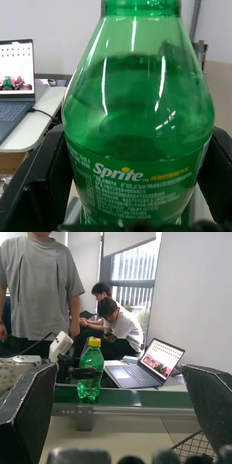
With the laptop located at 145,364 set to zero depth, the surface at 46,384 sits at -123.9 centimetres.
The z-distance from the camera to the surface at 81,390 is 47.5 centimetres.
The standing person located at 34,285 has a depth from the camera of 102.3 centimetres.
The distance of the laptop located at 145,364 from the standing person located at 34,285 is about 84.7 centimetres.
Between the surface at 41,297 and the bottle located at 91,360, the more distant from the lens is the surface at 41,297.
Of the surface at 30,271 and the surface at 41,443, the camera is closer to the surface at 41,443.
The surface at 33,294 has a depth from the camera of 103.2 centimetres.
